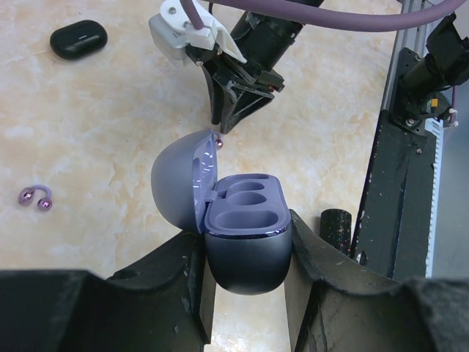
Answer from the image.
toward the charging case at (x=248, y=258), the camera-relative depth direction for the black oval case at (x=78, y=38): closer
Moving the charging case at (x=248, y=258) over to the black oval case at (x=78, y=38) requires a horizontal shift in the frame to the left.
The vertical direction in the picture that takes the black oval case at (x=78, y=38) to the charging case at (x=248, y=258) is down.
